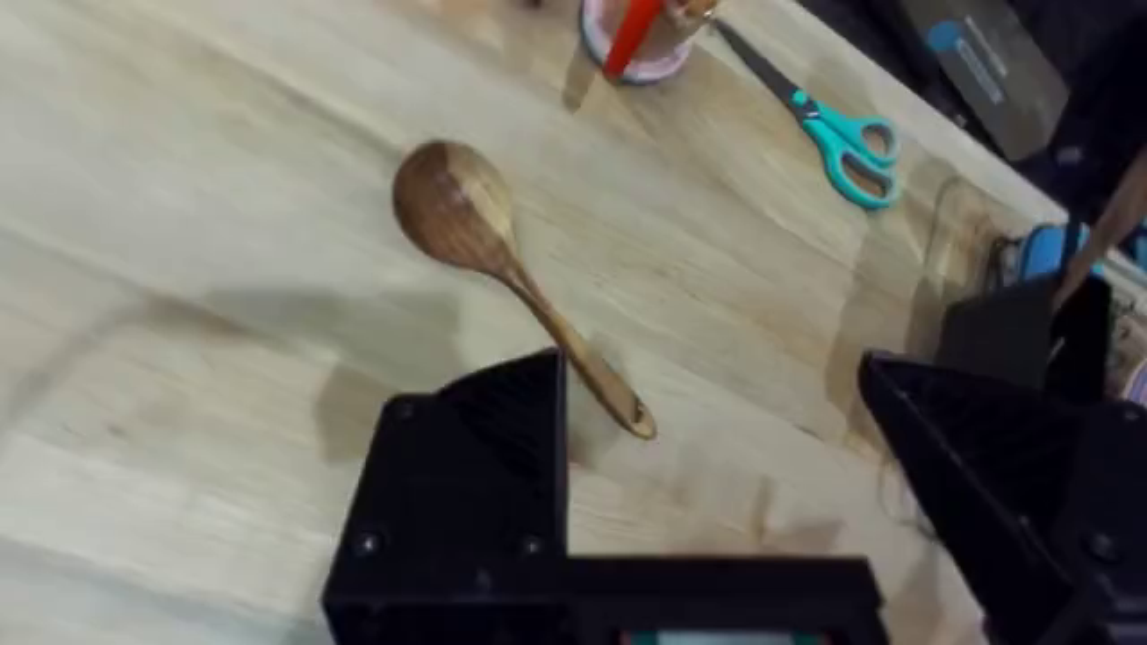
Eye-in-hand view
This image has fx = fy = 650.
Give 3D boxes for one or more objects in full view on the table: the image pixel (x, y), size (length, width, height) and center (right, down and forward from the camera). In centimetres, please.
1. wooden spoon: [450, 201], [23.2, 6.6, 1.8], [-1.9, -1.8, 42.3] cm

